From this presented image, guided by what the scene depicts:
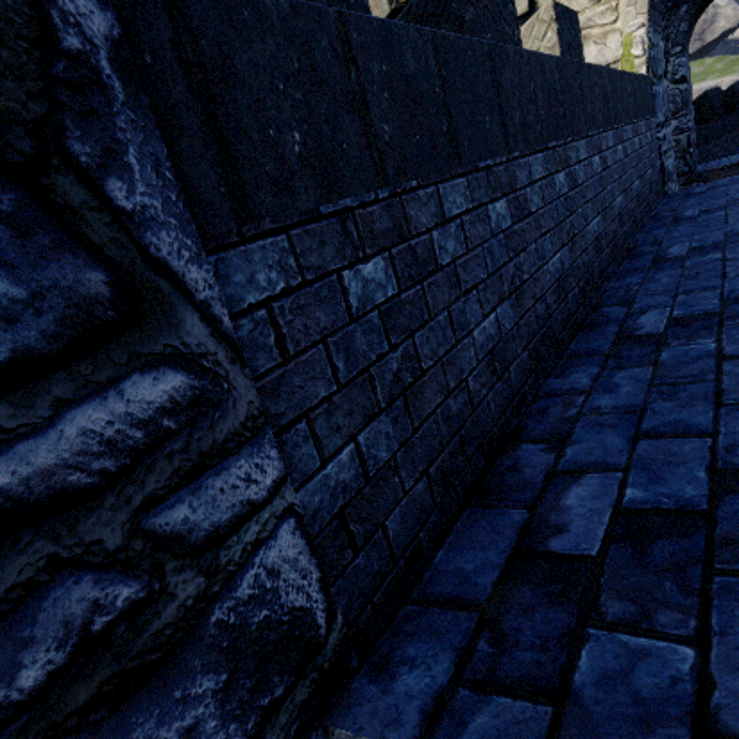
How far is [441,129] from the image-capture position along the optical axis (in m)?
2.39

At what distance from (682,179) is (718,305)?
14.8 meters

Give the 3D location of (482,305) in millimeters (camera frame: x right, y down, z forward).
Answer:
(494, -270, 2591)

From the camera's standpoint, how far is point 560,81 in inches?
164

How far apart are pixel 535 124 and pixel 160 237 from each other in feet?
9.91

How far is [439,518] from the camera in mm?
2045

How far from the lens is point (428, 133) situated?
7.51ft

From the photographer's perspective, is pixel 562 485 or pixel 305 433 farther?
pixel 562 485

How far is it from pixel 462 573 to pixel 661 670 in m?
0.63

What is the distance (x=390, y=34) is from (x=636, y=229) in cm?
536

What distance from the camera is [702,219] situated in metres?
6.43

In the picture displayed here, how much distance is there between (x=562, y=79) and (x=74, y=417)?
4283 mm

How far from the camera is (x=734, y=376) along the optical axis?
8.43 ft

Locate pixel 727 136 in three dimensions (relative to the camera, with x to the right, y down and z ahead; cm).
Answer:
(1123, -719, 1925)

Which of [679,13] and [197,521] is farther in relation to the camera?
[679,13]

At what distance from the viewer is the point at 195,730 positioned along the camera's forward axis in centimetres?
103

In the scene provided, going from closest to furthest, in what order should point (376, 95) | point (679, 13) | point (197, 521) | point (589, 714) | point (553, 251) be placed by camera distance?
point (197, 521) < point (589, 714) < point (376, 95) < point (553, 251) < point (679, 13)

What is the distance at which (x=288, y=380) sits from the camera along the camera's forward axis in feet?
4.74

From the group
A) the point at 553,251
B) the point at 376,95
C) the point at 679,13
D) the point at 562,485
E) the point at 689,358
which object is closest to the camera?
the point at 376,95

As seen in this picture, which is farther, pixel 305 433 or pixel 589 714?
pixel 305 433

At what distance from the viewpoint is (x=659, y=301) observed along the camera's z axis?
394 centimetres

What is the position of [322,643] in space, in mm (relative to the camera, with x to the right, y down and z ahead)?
(-119, 694, 1377)

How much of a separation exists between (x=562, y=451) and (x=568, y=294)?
6.00 ft
